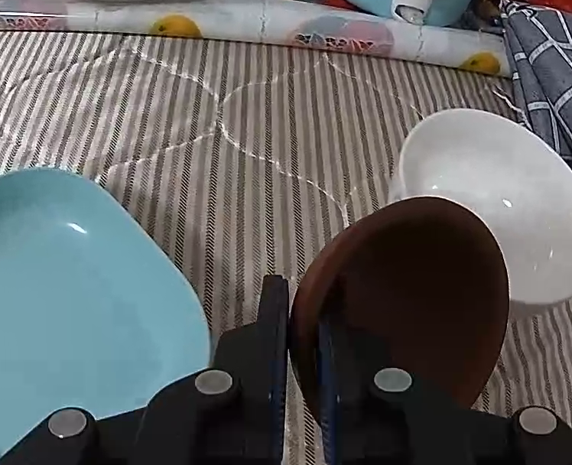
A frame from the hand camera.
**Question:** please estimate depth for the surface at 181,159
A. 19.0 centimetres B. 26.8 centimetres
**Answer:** B

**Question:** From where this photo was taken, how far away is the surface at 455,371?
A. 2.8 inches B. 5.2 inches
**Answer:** B

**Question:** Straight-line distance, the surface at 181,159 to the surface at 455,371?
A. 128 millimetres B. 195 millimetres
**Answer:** B

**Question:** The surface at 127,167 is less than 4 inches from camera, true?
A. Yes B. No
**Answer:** B

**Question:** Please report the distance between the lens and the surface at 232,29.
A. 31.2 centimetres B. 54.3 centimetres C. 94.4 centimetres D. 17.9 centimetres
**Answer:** A

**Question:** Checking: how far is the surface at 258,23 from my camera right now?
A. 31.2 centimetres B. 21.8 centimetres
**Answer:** A

